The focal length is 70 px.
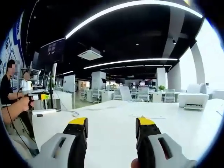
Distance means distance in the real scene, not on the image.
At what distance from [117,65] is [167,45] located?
341.2 centimetres

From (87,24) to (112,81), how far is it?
12.925 feet

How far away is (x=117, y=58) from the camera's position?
164.44 inches

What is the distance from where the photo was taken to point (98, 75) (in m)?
4.799

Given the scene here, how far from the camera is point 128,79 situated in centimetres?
539.7

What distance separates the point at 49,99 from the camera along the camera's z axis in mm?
1270

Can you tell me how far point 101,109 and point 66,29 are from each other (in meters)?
2.637

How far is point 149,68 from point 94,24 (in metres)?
4.683

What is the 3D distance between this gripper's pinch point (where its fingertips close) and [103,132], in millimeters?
236

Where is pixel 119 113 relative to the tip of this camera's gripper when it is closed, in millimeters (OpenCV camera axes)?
(55, 174, 444)

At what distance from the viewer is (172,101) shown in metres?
2.221

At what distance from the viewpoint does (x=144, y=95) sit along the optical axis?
2.831 m

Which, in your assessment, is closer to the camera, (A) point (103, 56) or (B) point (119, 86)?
(B) point (119, 86)

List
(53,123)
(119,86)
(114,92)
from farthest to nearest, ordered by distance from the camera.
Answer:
(114,92), (119,86), (53,123)

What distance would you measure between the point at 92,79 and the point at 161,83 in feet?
16.147

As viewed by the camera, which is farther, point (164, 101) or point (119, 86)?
point (164, 101)

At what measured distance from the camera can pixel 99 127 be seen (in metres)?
0.341

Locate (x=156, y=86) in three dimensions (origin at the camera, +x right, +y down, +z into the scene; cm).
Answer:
(343.3, 10.7, 495.9)

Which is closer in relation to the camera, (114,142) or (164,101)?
(114,142)

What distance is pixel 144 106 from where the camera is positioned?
0.745 metres

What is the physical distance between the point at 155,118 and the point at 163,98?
2.829 meters

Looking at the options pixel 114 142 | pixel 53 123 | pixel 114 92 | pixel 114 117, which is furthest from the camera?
pixel 114 92

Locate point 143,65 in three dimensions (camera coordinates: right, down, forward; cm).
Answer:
(208.2, -130.9, 449.5)

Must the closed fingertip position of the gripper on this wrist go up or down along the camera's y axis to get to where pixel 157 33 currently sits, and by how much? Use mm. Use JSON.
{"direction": "up", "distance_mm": 1867}

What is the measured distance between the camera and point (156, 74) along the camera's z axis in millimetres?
4954

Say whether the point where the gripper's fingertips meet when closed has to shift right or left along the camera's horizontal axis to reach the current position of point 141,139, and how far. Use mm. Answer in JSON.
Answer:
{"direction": "right", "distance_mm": 18}

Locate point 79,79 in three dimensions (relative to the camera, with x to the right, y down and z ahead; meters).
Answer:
(-2.190, -0.363, 4.758)
